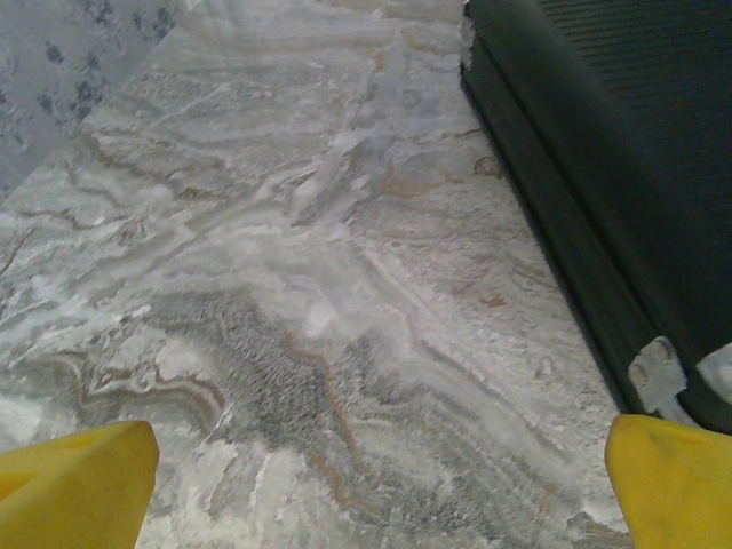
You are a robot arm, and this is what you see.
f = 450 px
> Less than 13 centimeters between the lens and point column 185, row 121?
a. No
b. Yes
a.
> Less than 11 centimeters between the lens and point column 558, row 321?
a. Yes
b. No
b.
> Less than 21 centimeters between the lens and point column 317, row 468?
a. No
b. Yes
b.
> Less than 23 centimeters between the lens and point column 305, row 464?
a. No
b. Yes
b.
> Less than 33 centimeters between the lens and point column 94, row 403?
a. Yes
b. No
a.
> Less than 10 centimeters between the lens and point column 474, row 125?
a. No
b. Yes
a.
